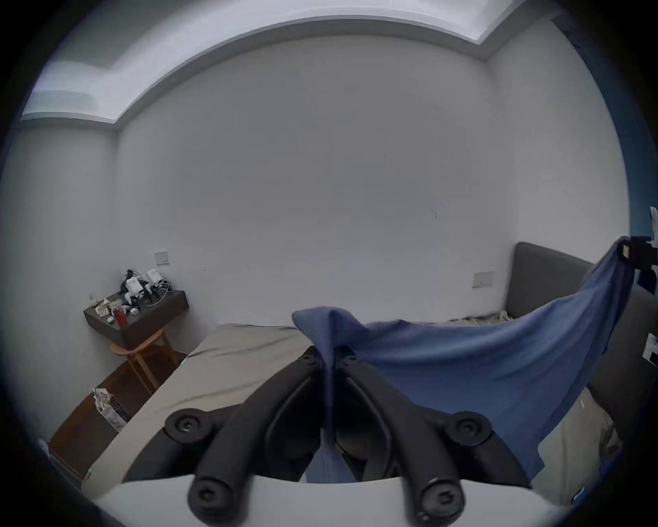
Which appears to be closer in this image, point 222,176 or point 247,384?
point 247,384

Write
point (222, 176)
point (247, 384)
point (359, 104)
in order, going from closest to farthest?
point (247, 384)
point (359, 104)
point (222, 176)

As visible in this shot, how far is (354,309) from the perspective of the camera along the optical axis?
107.9 cm

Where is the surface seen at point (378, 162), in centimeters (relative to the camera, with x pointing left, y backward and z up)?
(-24.5, -87.0, 50.9)

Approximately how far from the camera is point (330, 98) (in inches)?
30.92

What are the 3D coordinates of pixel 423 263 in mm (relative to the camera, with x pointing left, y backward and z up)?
(-514, -985, 4)

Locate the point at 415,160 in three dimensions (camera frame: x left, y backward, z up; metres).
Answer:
(-0.444, -0.850, 0.533)

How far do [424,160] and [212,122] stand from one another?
1.25 metres

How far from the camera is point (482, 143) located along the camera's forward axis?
76.7 cm

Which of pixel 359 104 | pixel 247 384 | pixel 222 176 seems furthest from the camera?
pixel 222 176

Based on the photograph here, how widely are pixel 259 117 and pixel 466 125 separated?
3.898ft

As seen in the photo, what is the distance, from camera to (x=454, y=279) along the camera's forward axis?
99.3 cm

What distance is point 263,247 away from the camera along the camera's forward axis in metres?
1.02

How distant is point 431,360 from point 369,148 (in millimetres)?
975

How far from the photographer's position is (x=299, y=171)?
907mm

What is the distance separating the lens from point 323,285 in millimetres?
1054

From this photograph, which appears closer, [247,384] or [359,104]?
[247,384]

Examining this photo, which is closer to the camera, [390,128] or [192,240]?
[390,128]

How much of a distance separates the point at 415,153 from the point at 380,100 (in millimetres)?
347

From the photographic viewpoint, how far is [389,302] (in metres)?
1.05

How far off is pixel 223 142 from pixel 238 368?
121.4 cm

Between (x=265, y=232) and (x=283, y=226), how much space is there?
0.345 feet

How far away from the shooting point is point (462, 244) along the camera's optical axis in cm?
94.0
